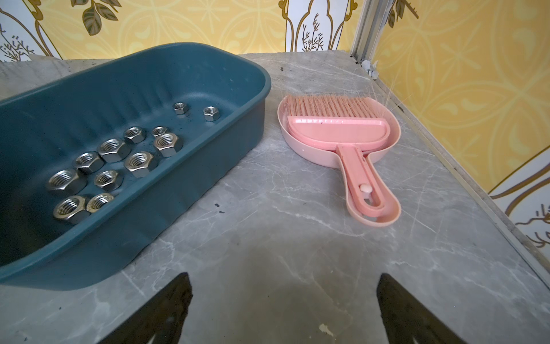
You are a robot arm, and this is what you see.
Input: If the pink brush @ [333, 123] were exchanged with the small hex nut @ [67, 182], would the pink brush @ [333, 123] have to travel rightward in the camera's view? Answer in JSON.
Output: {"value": "no"}
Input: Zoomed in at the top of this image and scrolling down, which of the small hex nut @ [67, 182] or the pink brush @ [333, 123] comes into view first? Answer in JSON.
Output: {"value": "the pink brush"}
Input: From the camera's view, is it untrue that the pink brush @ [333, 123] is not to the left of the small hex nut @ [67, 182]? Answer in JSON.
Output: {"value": "no"}
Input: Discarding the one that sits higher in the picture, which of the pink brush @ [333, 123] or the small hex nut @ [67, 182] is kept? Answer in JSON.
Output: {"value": "the small hex nut"}
